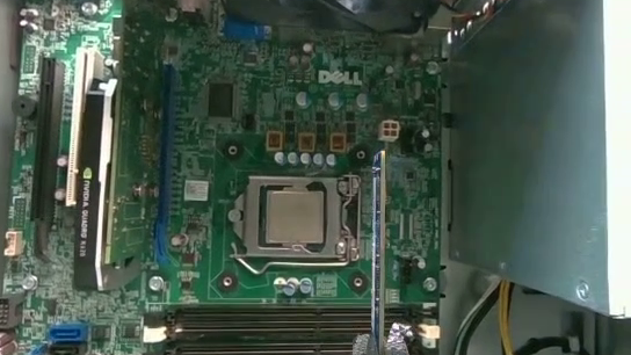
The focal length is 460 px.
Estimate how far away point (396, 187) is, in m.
0.278
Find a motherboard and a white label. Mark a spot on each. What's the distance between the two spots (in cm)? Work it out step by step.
Motherboard: at (191, 237), depth: about 26.1 cm
White label: at (196, 188), depth: about 26.3 cm
Offset in the image plane: about 2.8 cm
Depth offset = 26.3 - 26.1 = 0.2 cm
Total distance = sqrt(offset in the image plane^2 + depth offset^2) = sqrt(2.8^2 + 0.2^2) = 2.8 cm
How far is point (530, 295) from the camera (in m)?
0.294
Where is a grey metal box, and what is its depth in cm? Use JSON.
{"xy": [588, 86], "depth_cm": 15.3}
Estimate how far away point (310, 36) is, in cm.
27.7
